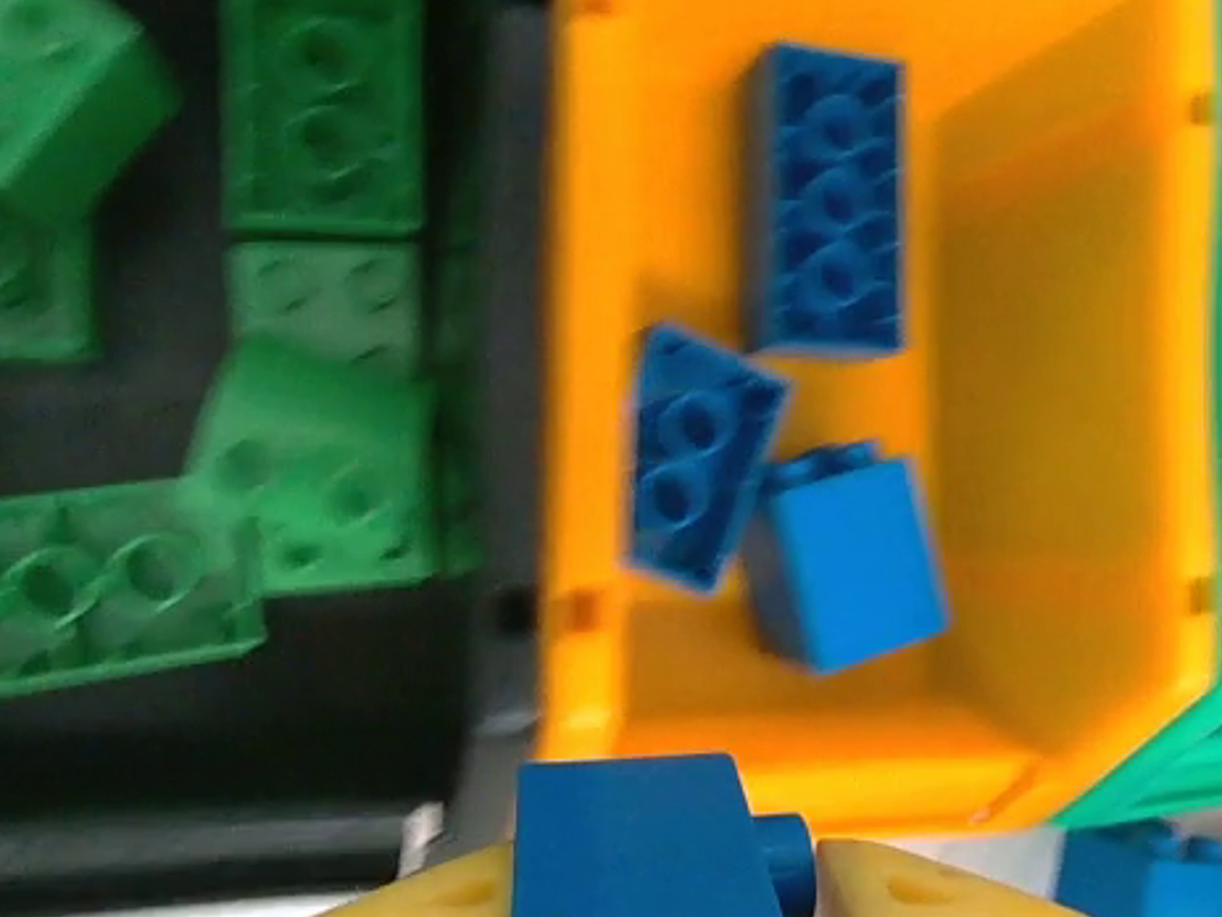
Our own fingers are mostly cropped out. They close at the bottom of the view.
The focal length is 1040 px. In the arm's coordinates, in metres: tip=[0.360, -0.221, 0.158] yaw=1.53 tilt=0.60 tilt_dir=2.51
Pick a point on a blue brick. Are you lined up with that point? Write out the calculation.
Blue brick: at (630, 915)
Spot straight below the gripper: (537, 766)
Error right in the picture ≈ -0.011 m (measured parallel to the ground, though from here the point appears right of the landing spot)
Error up in the picture ≈ 0.007 m (measured parallel to the ground, though from here the point appears below the landing spot)
Picture right, in the arm's axes = (cos(yaw), sin(yaw)) = (cos(1.53), sin(1.53)) = (0.041, 0.999)
Picture up, in the arm's axes = (-sin(yaw), cos(yaw)) = (-0.999, 0.041)
Move = error right × picture right + error up × picture up = -0.011 × (0.041, 0.999) + 0.007 × (-0.999, 0.041) = (-0.007, -0.011) m
Target = tip + move = (0.360, -0.221) + (-0.007, -0.011) = (0.353, -0.232) m
Length of the move = √((-0.007)² + (-0.011)²) = 0.013 m
Lined up (within 0.02 m)? 0.013 < 0.02, so yes
